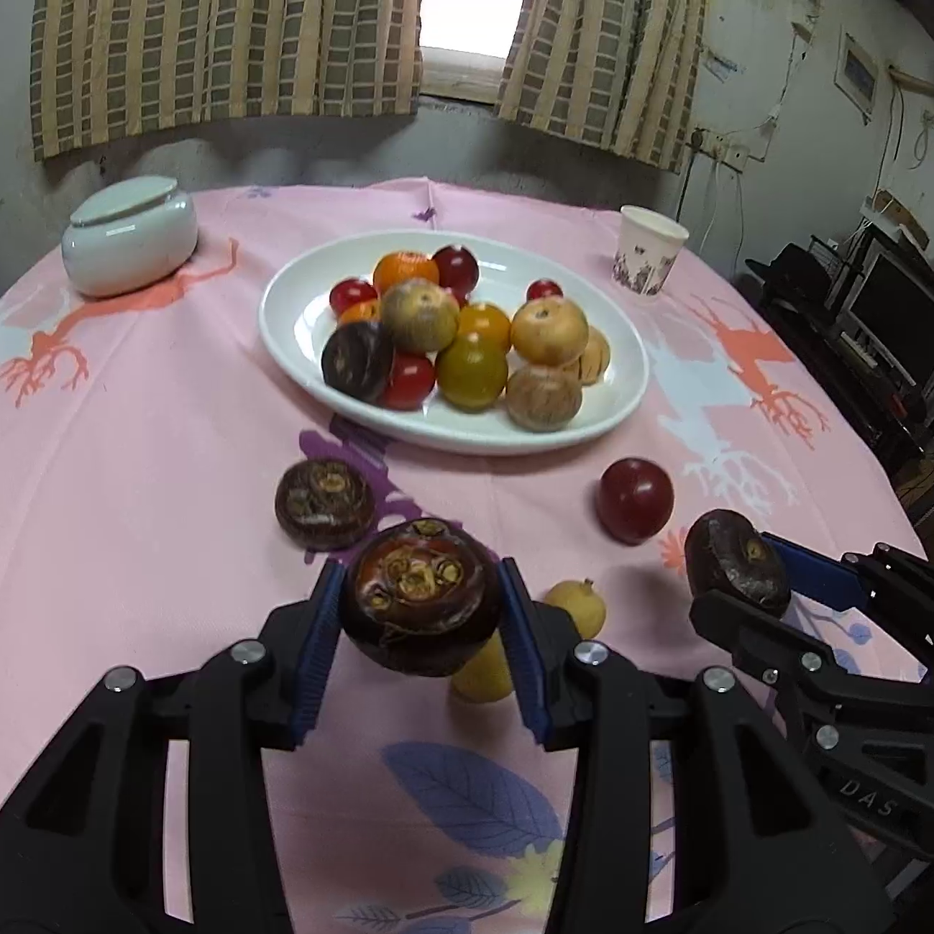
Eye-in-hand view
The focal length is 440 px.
Turning the picture a quarter turn clockwise, is the dark chestnut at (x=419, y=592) then above or below the paper cup?
A) above B) below
A) above
To widen the gap between the dark chestnut and the paper cup by nudging only the paper cup, which side of the paper cup do you touch, left or right, in the camera's view?
A) left B) right
A) left
Is the claim 'the paper cup is nearer the camera than the dark chestnut' false?
A) yes B) no
A) yes
Suppose the white plate at (x=295, y=319) gets bumped leftward in the photo. Does that move it toward the centre?
A) no B) yes
A) no
In a camera frame with z pointing forward, is the z-offset from the tan fruit at (x=551, y=329) to the dark chestnut positive or negative?
A) positive B) negative
B) negative
